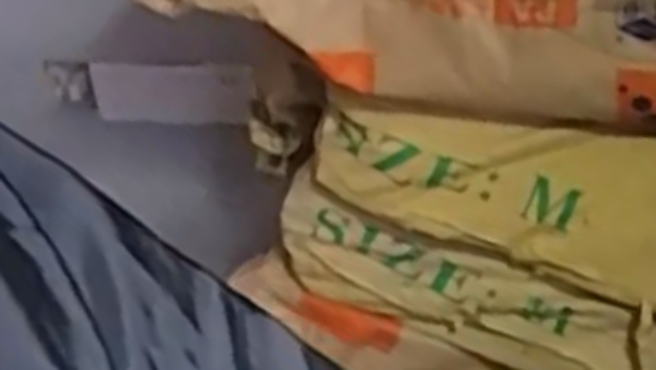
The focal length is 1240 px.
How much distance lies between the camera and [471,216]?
1.12 metres

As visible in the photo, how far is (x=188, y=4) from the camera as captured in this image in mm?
1082

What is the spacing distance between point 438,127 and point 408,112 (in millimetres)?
32

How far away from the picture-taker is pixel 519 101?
1061mm

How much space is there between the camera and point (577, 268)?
109.3cm

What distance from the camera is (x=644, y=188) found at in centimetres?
105.8

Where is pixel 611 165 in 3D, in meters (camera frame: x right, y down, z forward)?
(0.250, -0.017, 1.072)

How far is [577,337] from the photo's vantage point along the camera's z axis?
114.8 cm

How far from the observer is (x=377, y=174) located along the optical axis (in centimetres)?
114.3

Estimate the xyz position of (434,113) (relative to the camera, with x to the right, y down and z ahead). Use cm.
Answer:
(9.7, -6.4, 111.7)

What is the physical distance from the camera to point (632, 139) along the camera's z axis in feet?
3.49

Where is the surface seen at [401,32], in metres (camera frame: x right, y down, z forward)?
(0.064, -0.132, 1.063)

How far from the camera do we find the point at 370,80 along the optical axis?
1.07 metres

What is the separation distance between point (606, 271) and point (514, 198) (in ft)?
0.34
